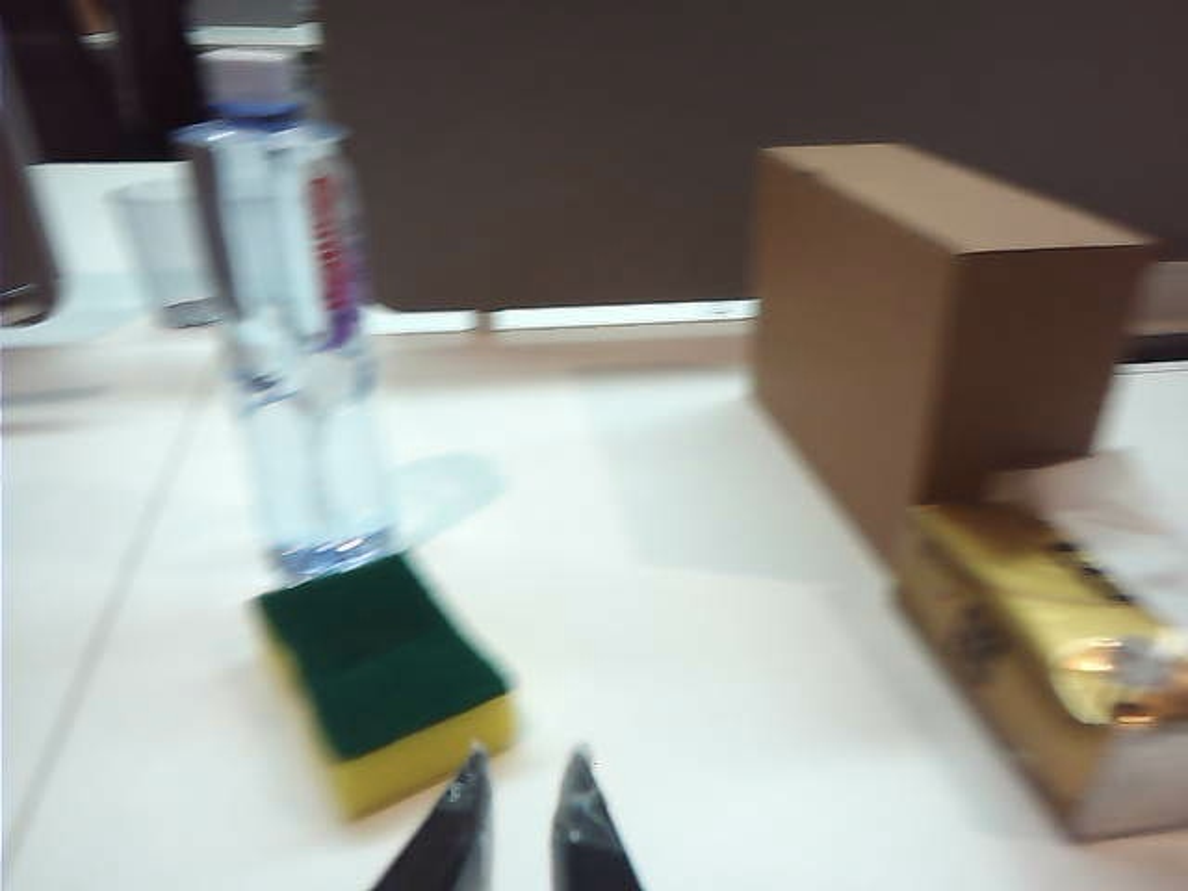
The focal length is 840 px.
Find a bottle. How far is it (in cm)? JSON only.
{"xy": [279, 212], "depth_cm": 32.4}
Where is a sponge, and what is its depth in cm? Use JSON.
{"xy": [394, 685], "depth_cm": 31.5}
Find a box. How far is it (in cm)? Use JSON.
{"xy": [947, 307], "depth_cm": 35.1}
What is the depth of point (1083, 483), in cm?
38.5
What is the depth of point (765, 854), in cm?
29.1
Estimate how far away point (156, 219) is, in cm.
65.4
